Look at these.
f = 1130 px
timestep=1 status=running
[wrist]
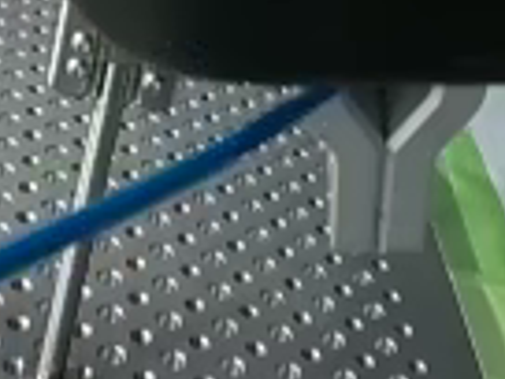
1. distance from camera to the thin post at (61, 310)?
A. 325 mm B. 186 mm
A.
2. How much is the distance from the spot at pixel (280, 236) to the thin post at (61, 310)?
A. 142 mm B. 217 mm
A.
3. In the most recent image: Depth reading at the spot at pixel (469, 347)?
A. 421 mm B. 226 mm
A.
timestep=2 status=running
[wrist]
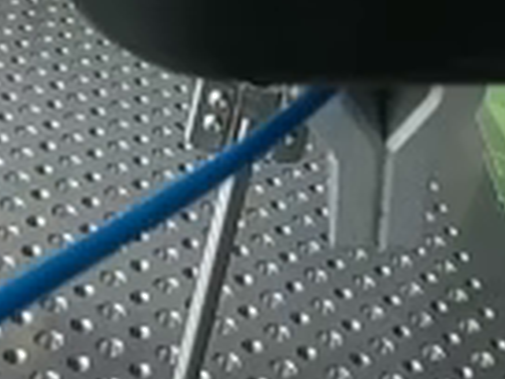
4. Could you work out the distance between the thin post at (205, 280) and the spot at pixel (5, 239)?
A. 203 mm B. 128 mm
B.
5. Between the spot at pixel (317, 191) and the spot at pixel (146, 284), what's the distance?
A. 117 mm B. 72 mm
A.
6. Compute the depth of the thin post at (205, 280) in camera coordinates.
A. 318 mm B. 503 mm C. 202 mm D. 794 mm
A.
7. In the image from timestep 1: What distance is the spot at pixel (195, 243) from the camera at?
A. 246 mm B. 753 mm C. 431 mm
C.
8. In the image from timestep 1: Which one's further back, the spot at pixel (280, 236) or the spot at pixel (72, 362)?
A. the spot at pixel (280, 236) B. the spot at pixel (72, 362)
A.
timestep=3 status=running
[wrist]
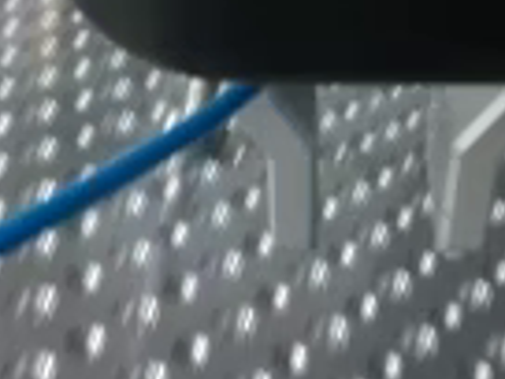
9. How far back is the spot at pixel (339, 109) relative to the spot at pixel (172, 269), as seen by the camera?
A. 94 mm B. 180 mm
A.
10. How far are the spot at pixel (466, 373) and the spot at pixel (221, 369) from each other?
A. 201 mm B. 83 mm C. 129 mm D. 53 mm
D.
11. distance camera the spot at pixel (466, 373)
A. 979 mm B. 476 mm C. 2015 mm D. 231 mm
D.
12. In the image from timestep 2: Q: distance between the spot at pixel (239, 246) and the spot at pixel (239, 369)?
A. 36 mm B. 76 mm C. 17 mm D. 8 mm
B.
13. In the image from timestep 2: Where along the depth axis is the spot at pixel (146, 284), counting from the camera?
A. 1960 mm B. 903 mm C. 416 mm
C.
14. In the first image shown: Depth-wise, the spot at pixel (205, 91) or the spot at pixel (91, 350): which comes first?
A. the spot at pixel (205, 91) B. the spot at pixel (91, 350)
B.
